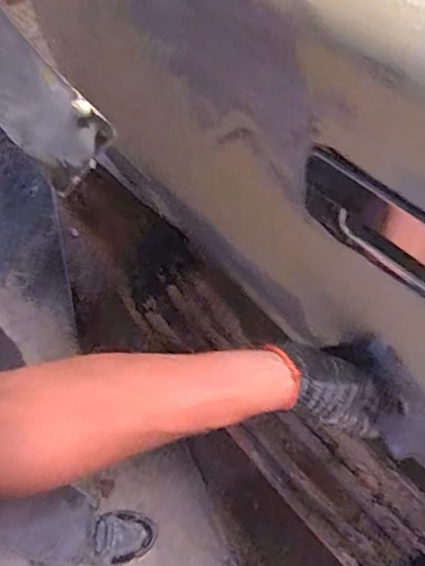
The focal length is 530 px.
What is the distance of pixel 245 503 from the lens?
1.225 metres

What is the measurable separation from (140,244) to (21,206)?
2.644 feet

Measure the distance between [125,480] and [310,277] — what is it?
0.923 metres

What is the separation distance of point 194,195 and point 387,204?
309mm

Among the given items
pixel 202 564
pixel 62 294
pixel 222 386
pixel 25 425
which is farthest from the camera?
pixel 62 294

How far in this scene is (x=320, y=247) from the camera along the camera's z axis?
1.541ft

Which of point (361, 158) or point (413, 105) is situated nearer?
point (413, 105)

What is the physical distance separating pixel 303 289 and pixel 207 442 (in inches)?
34.05

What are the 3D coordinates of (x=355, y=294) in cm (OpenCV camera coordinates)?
(13.1, 1.1, 48.1)

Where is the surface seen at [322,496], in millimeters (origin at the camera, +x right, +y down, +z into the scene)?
(173, 337, 812)

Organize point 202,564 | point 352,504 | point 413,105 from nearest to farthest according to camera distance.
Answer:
point 413,105 → point 352,504 → point 202,564

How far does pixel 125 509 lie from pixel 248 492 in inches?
11.34

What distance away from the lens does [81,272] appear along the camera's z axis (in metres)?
1.566

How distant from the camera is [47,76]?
287mm

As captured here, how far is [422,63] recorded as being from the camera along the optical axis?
0.277 metres

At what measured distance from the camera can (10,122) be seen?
0.316 metres

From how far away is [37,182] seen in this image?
1.598 m

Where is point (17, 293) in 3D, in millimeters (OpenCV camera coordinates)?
(-557, 32, 1526)

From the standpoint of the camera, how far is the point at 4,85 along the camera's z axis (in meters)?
0.301

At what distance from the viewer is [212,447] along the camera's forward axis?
1.307 m

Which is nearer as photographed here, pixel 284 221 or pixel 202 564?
pixel 284 221

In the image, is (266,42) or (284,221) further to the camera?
(284,221)

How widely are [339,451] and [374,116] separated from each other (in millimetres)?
632
